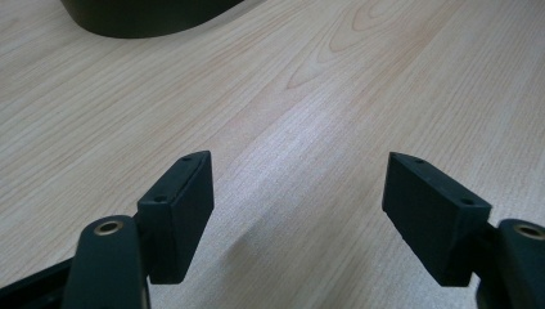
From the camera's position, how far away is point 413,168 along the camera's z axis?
0.084 metres

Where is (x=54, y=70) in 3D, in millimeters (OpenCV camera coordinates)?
(-146, -57, 185)

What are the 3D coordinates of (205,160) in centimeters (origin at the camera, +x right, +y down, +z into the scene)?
(-2.2, 0.2, 9.2)

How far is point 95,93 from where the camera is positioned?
0.172 meters

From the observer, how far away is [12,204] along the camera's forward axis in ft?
0.429

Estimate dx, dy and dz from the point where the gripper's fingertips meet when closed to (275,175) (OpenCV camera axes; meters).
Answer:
(-0.008, 0.003, 0.022)

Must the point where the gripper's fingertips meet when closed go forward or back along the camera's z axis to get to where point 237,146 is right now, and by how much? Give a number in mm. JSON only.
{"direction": "forward", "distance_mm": 32}

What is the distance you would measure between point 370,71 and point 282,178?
3.69 inches

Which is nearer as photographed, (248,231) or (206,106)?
(248,231)

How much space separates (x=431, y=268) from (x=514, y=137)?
11.4 cm

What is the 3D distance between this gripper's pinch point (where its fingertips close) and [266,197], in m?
0.023

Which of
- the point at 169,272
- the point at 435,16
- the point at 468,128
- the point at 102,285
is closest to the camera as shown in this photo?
the point at 102,285

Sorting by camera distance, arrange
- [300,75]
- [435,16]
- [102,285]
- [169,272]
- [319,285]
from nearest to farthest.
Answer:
[102,285], [169,272], [319,285], [300,75], [435,16]

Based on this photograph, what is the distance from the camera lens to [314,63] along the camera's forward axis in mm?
180

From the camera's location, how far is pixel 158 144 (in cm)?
14.8

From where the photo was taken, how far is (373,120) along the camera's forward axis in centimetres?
15.2

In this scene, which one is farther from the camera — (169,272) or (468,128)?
(468,128)

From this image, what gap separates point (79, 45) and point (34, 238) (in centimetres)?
14.4

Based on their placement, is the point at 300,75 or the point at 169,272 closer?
the point at 169,272

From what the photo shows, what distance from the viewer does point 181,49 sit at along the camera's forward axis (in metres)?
0.193

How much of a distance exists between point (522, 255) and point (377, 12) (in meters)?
0.204

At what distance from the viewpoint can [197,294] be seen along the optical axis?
107 mm

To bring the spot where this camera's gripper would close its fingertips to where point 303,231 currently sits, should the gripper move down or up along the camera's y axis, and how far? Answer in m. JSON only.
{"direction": "down", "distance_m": 0.025}

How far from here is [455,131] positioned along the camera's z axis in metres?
0.146

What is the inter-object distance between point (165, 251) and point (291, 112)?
0.107 m

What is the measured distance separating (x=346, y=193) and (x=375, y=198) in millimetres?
13

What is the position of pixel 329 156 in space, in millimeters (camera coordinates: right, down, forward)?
(29, 1, 140)
